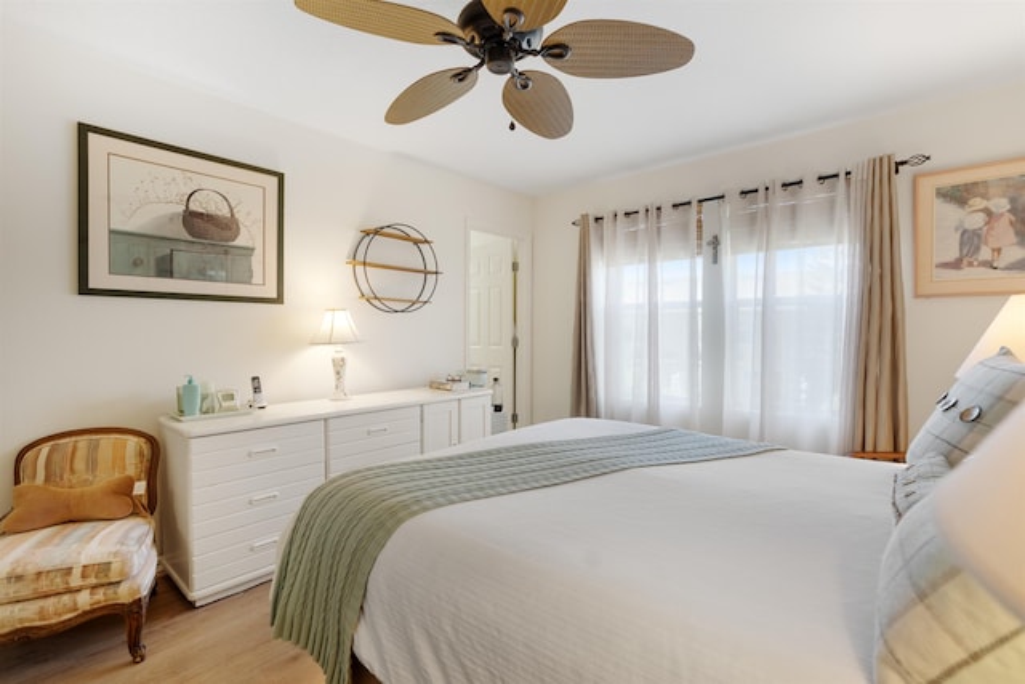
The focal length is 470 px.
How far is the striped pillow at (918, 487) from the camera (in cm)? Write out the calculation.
Opposite edges: (893, 507), (945, 457)
True size ≈ 18.7 cm
Apparent size = √((945 - 893)² + (507 - 457)²) = 72 px
Depth = focal length · true size / apparent size = 470 · 18.7 / 72 = 122.1 cm
